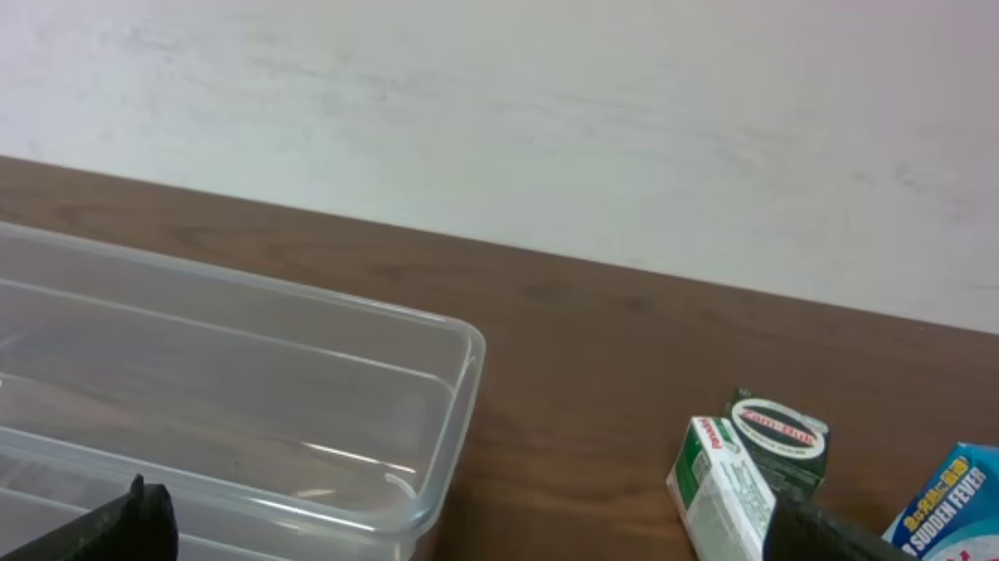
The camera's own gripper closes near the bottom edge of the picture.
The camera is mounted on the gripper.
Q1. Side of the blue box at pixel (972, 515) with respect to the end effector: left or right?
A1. Right

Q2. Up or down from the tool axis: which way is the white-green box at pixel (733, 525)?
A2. Down

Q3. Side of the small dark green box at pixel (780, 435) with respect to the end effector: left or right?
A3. Right

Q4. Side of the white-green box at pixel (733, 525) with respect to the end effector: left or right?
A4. Right

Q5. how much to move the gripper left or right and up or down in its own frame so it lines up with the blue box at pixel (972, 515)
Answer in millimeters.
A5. Right by 207mm and down by 104mm

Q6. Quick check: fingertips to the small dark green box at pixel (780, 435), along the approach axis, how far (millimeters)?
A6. 232mm

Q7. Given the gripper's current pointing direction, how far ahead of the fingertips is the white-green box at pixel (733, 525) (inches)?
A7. 5.4in

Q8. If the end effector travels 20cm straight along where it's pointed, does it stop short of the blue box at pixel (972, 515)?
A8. No

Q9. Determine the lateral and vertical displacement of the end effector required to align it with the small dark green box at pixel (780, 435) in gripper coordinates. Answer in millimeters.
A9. Right by 190mm and down by 145mm

